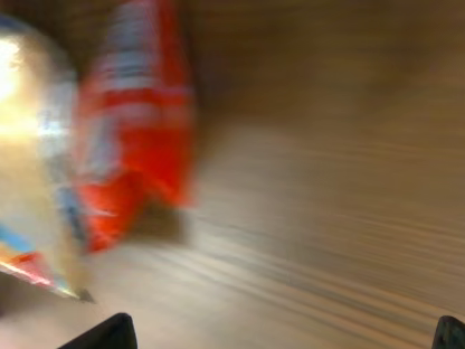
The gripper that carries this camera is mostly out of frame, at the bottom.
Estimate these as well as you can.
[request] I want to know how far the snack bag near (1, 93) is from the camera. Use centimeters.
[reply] 22.1 cm
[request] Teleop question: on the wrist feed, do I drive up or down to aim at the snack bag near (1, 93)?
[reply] Up
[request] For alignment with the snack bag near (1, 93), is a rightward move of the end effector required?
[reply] No
